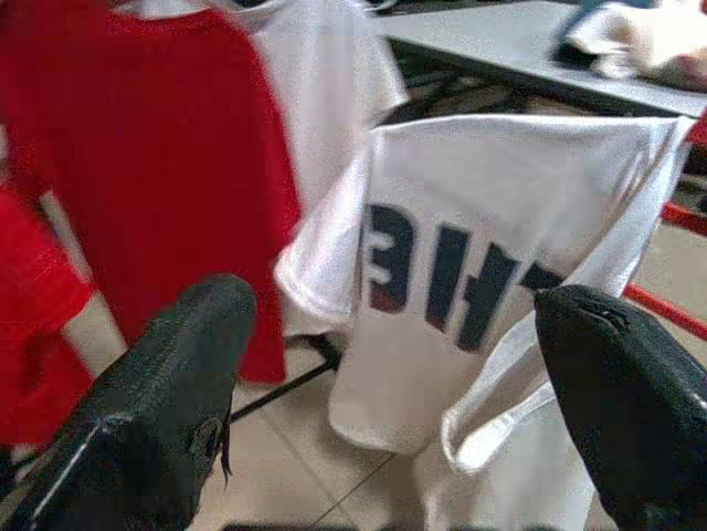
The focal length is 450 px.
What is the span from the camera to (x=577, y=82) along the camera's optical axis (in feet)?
1.829

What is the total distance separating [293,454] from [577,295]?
35.59 inches

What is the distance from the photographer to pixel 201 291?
78mm

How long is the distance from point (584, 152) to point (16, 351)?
648 millimetres

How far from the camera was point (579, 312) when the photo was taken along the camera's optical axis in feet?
0.276

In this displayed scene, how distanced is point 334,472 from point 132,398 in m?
0.895

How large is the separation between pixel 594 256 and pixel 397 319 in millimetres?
224

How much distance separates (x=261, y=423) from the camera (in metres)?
0.943

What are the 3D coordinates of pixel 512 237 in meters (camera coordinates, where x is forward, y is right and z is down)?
(0.364, 0.125, -0.024)

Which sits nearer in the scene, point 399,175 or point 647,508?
point 647,508

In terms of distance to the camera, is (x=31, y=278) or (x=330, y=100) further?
(x=330, y=100)

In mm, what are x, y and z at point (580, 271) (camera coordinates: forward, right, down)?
(321, 159, 3)

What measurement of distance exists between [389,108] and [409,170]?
1.019 ft

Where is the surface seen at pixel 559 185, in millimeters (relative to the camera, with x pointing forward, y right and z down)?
(326, 146, -60)

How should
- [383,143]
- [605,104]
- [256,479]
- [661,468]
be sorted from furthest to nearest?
[256,479]
[605,104]
[383,143]
[661,468]

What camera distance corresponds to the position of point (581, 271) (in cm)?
32.0

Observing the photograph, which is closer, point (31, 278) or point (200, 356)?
point (200, 356)

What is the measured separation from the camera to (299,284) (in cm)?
44.7

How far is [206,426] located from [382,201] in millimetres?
351

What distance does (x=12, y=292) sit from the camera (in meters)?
0.460

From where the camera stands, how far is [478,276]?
0.402m

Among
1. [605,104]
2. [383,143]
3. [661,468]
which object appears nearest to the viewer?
[661,468]

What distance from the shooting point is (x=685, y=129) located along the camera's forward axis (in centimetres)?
26.5
